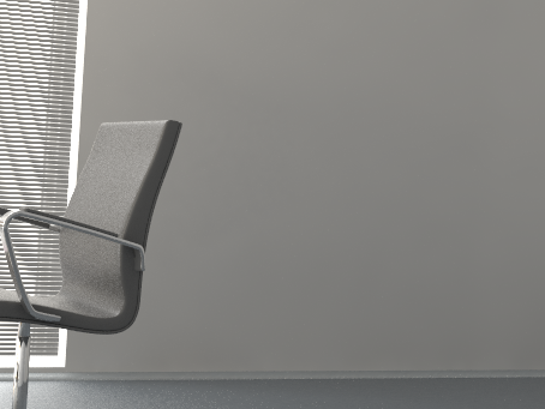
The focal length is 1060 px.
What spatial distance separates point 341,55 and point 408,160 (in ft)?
1.94

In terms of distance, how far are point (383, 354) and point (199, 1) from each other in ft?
6.04

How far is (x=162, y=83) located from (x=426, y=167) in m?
1.33

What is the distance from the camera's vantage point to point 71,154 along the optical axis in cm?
468

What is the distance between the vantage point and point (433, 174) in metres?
5.07

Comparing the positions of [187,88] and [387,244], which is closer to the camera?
[187,88]

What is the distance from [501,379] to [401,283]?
2.22ft

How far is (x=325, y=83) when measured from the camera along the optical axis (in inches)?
192

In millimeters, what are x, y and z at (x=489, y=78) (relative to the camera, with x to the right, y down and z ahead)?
(1056, -614, 5146)

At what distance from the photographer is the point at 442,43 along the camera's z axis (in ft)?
16.6

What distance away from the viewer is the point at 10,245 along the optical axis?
2711 millimetres

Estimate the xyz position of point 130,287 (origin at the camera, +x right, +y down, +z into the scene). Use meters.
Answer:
(-0.39, 0.23, 2.94)

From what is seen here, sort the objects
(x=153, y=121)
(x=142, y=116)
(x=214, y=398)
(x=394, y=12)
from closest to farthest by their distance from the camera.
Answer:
1. (x=153, y=121)
2. (x=214, y=398)
3. (x=142, y=116)
4. (x=394, y=12)

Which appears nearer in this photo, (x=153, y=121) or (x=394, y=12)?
(x=153, y=121)

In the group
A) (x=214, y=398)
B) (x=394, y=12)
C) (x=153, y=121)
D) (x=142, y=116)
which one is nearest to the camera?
(x=153, y=121)

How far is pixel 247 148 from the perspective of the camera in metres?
4.78

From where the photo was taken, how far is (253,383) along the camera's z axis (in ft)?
15.5

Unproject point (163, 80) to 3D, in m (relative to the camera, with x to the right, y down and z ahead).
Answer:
(-0.48, -0.54, 4.65)

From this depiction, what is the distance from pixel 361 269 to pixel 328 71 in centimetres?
93

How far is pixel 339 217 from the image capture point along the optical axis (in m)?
4.93

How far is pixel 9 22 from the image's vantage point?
4.51 m

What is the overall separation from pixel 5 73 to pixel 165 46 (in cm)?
69
